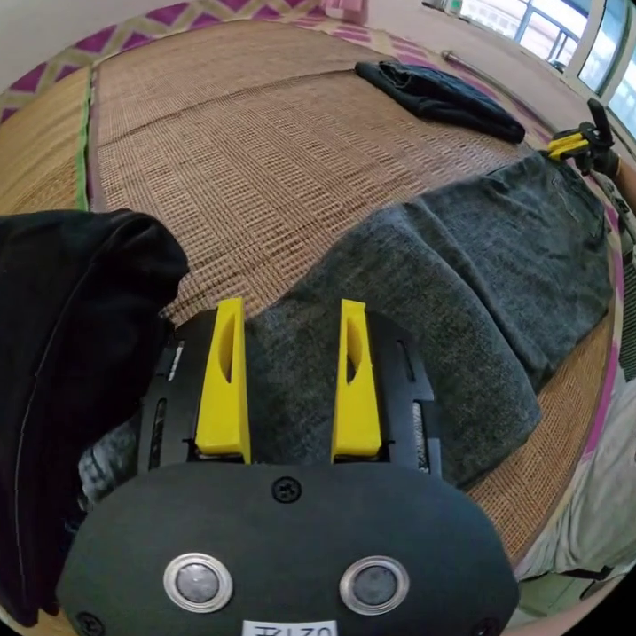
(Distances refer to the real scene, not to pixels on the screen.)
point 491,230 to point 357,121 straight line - 31.0 cm
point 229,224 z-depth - 26.7 cm
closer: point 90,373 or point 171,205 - point 90,373
